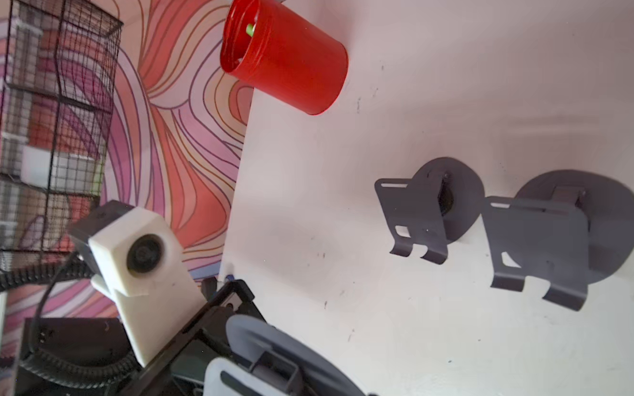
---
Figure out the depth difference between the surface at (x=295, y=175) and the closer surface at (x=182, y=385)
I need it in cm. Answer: 38.6
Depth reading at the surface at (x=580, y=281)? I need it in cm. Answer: 22.8
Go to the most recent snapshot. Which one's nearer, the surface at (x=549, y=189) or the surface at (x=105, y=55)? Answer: surface at (x=549, y=189)
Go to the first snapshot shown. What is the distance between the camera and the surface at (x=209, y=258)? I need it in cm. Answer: 73.3
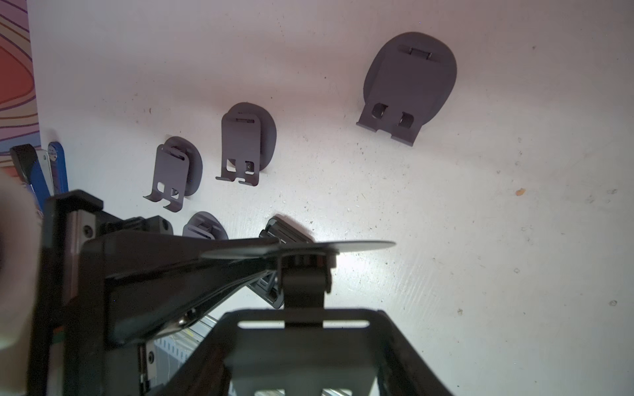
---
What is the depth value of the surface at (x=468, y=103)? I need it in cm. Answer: 22.1
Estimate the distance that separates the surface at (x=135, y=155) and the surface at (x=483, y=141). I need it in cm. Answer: 50.0
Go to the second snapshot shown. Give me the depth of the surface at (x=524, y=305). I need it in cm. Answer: 23.7
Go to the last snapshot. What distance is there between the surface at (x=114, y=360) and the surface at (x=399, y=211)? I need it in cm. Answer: 25.8
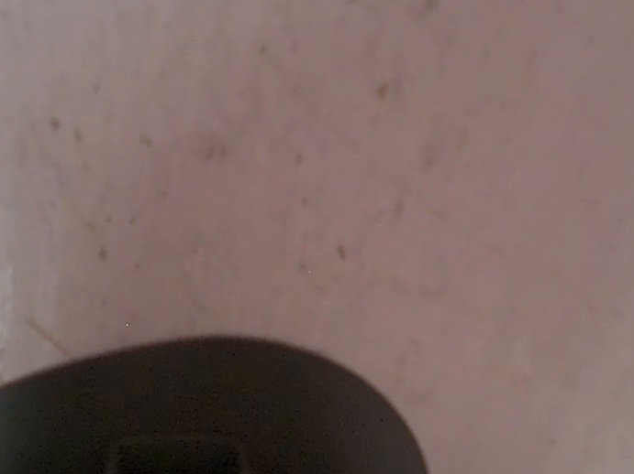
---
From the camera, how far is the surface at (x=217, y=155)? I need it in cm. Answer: 7.6
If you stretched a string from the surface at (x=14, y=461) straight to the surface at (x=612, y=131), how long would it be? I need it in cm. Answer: 8.9
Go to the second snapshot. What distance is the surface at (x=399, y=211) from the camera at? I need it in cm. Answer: 26.0
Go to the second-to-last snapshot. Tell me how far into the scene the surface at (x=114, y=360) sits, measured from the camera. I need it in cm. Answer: 9.4
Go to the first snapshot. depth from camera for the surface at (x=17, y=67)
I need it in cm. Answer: 47.0
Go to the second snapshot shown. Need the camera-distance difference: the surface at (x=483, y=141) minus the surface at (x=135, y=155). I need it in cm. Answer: -16.0
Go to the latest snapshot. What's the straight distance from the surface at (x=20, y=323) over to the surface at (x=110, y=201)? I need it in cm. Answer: 2.1
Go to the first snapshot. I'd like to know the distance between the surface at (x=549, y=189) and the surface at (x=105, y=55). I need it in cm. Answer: 65.0
